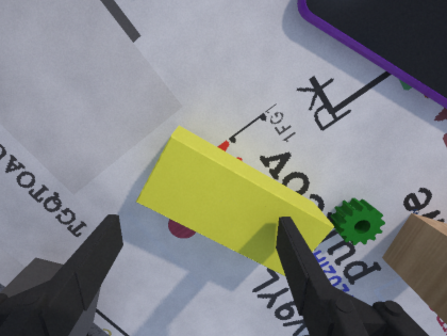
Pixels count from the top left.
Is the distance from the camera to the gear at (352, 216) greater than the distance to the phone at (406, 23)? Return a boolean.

true

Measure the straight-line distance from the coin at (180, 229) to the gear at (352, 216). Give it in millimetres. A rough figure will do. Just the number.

114

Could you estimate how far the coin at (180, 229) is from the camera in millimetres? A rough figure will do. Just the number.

171

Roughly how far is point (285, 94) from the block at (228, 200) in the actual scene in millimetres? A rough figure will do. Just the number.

71

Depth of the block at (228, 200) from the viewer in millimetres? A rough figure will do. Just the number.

132

